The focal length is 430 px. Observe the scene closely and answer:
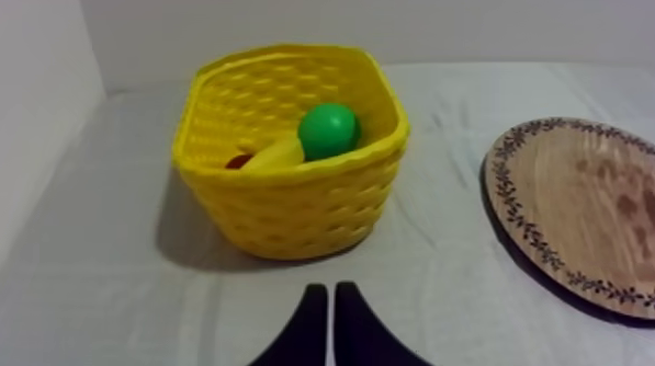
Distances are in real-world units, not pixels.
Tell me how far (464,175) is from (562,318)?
186 mm

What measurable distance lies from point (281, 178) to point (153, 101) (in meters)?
0.42

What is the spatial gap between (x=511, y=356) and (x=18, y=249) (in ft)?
1.61

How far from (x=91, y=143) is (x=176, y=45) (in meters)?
0.20

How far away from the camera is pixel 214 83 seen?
429mm

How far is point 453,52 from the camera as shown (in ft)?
2.09

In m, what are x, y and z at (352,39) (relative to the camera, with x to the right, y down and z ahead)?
(0.039, -0.219, 0.623)

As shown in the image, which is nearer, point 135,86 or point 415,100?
point 415,100

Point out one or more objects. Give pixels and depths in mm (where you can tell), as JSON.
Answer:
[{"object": "pale wall", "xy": [391, 20], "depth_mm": 609}, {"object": "basket", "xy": [291, 205], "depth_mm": 297}, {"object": "green fruit", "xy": [328, 129], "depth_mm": 409}, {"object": "small red fruit", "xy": [239, 161]}]

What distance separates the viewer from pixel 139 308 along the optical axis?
0.32 metres

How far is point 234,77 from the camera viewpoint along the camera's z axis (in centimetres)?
44.3

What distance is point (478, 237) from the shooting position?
358mm

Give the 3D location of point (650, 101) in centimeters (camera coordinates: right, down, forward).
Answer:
(50.9, -13.1, 51.8)

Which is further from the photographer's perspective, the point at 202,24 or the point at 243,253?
the point at 202,24

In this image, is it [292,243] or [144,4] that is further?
[144,4]

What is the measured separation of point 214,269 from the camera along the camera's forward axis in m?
0.35

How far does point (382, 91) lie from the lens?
1.225ft

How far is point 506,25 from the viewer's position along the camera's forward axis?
61.6 cm
